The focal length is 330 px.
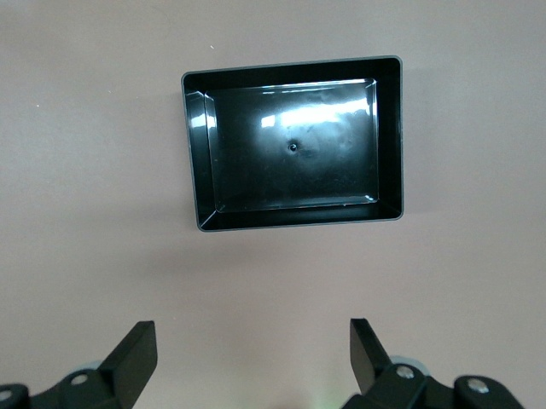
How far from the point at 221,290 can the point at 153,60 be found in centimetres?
43.5

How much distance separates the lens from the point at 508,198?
592 mm

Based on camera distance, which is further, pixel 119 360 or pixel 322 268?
pixel 322 268

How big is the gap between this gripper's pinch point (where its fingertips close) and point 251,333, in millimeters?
526

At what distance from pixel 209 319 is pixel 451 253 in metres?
0.480

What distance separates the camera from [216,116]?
1.913 feet

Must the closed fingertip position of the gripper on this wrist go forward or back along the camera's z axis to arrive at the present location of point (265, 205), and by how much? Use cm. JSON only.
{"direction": "forward", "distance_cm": 44.4}

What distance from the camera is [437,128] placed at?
0.576m

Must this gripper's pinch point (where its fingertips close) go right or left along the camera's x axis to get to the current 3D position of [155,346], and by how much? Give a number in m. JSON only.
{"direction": "left", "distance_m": 0.044}

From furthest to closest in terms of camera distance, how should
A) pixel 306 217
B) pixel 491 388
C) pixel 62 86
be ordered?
pixel 62 86 → pixel 306 217 → pixel 491 388

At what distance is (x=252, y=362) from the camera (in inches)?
26.09

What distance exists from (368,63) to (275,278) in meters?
0.403

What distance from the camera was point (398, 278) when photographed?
0.624 meters

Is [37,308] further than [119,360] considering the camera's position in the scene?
Yes

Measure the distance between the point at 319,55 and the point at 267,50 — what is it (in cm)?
8.9

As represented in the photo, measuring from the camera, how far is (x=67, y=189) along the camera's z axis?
612 mm

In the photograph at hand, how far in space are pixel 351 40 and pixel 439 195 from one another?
1.030ft

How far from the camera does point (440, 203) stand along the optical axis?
59.8 cm

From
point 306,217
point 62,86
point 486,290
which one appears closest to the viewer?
point 306,217

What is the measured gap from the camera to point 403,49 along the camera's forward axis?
55.6cm

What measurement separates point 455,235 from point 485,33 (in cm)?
34.9

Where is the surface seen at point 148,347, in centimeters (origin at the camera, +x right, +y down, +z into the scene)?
(-5.5, 6.1, 14.2)

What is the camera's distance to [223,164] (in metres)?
0.597

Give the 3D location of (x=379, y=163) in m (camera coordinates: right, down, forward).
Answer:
(0.184, -0.075, 0.582)

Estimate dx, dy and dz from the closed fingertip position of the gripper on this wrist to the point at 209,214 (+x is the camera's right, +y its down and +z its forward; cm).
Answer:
(-10.2, -4.5, 40.2)

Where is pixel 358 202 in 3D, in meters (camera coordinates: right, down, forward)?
(0.152, -0.006, 0.601)

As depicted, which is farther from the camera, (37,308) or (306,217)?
(37,308)
